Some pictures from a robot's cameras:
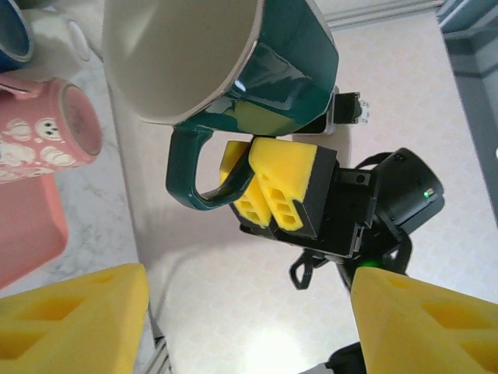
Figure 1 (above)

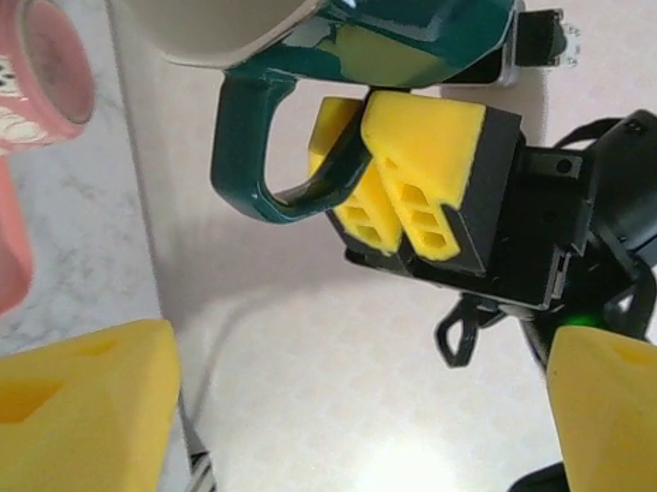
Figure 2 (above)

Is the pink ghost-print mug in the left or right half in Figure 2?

left

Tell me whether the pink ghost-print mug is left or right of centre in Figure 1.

left

